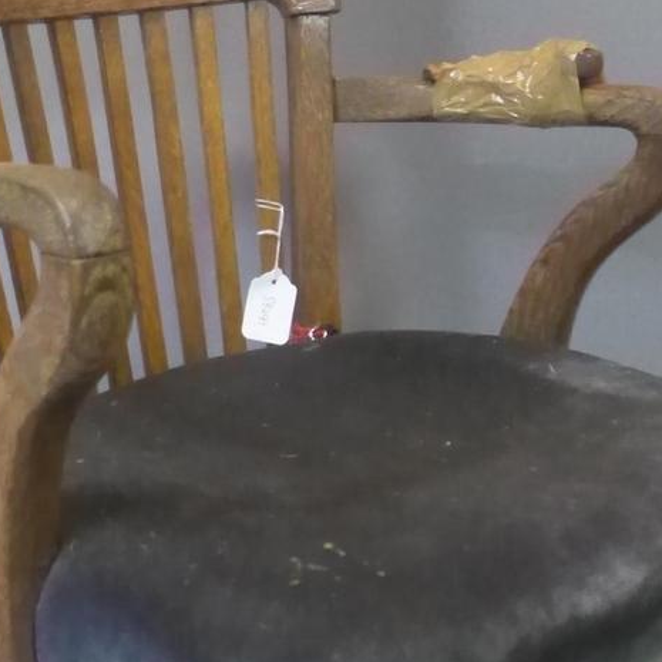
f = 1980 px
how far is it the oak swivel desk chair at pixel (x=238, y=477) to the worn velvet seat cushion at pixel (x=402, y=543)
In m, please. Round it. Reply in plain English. A string stretched from the oak swivel desk chair at pixel (x=238, y=477) to the worn velvet seat cushion at pixel (x=402, y=543) would measure 0.13 metres.
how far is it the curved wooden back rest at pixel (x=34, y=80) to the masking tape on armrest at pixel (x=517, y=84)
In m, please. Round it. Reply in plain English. A string stretched from the curved wooden back rest at pixel (x=34, y=80) to the masking tape on armrest at pixel (x=517, y=84) would measure 0.32 metres.
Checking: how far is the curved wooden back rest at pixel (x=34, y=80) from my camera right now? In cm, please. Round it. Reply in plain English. From where the picture was taken, the curved wooden back rest at pixel (x=34, y=80) is about 131 centimetres away.
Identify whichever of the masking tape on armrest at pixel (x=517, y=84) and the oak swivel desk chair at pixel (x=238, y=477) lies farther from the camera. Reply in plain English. Comparing how far the masking tape on armrest at pixel (x=517, y=84) and the oak swivel desk chair at pixel (x=238, y=477) are from the camera, the farther is the masking tape on armrest.
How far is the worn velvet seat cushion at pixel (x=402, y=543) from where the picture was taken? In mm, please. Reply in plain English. In camera coordinates, the worn velvet seat cushion at pixel (x=402, y=543) has a depth of 1039 millimetres.
